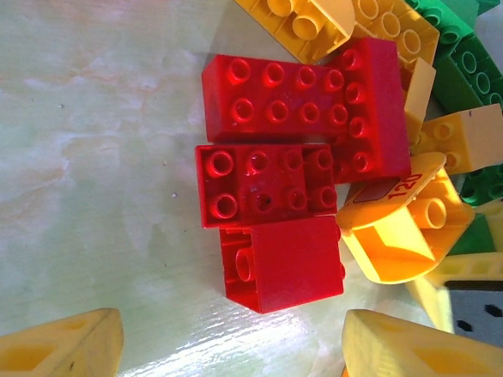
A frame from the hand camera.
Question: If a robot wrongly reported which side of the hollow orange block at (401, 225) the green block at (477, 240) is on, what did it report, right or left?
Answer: left

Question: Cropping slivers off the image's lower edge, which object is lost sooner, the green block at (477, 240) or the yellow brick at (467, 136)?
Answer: the green block

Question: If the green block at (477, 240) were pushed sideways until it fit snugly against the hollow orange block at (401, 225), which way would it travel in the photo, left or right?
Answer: left

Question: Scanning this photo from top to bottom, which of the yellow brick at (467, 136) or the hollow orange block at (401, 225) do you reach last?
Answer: the hollow orange block

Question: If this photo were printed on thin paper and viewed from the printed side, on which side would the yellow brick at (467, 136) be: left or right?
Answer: right

